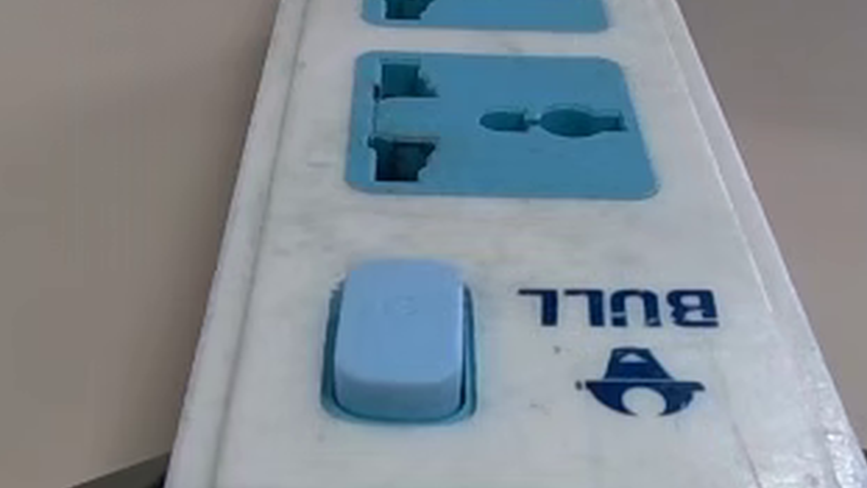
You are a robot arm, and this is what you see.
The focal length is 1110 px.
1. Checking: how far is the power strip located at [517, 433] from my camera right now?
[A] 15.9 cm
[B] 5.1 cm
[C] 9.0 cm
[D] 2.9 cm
C
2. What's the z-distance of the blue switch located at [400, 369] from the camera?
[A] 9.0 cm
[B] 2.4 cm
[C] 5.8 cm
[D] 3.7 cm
A
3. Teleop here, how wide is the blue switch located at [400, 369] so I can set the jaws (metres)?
0.011 m.
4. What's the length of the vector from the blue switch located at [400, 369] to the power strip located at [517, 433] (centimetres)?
1.1 cm.
